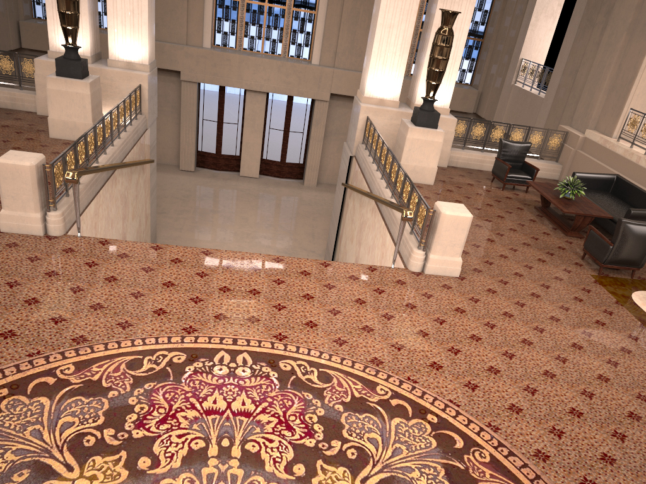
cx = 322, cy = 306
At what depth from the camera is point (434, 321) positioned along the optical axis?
5.87 m

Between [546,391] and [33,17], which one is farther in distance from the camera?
[33,17]

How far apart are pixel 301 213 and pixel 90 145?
913 cm

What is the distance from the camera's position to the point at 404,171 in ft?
25.4

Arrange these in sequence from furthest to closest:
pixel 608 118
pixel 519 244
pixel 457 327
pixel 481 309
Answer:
pixel 608 118 → pixel 519 244 → pixel 481 309 → pixel 457 327

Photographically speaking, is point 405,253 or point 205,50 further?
point 205,50

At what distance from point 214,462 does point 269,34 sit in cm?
1594

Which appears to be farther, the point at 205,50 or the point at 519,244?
the point at 205,50

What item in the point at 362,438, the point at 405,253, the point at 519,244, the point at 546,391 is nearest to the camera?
the point at 362,438

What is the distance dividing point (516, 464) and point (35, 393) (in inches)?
142

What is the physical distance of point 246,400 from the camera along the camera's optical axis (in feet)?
14.3

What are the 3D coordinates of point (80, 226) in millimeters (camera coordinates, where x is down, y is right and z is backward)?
(-890, -2725, -6244)

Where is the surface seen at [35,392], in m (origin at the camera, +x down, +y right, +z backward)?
(0.64, -2.12, -4.09)

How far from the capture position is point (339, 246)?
11.8 metres

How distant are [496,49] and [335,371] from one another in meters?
15.2

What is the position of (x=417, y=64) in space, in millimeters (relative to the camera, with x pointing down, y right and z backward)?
(-4784, 1882, -11015)

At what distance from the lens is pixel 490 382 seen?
506 cm

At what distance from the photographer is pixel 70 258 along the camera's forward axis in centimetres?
586

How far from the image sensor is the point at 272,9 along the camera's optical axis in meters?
16.4

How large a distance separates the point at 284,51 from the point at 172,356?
582 inches

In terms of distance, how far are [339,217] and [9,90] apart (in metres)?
6.95

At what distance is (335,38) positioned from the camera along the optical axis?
16366 mm

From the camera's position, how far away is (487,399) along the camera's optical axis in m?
4.83
